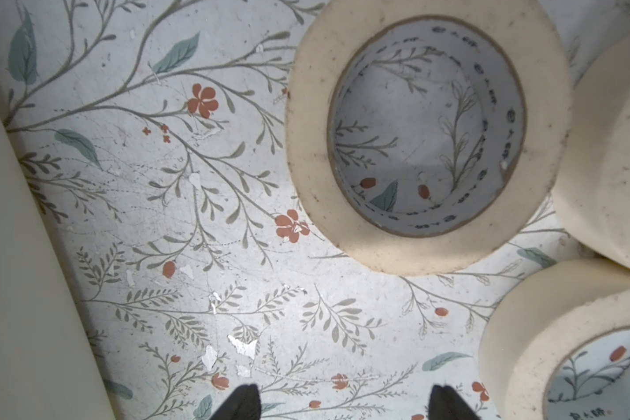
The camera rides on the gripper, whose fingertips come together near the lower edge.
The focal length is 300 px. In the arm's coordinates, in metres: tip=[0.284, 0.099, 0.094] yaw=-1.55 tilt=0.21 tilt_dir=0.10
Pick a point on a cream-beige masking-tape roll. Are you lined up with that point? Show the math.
Cream-beige masking-tape roll: at (611, 363)
Going straight down, the gripper lands at: (351, 282)
Offset right in the image ≈ 0.172 m
Offset up in the image ≈ -0.053 m
Image right, in the arm's axes = (cos(yaw), sin(yaw)) = (cos(-1.55), sin(-1.55)) = (0.021, -1.000)
Image up, in the arm's axes = (-sin(yaw), cos(yaw)) = (1.000, 0.021)
Move = offset right · image right + offset up · image up = 0.172 · (0.021, -1.000) + (-0.053) · (1.000, 0.021) = (-0.049, -0.173) m
Target = tip + move = (0.284, 0.099) + (-0.049, -0.173) = (0.235, -0.074) m
Distance to move = √((-0.049)² + (-0.173)²) = 0.180 m
Lined up (within 0.02 m)? 0.180 ≥ 0.02, so no
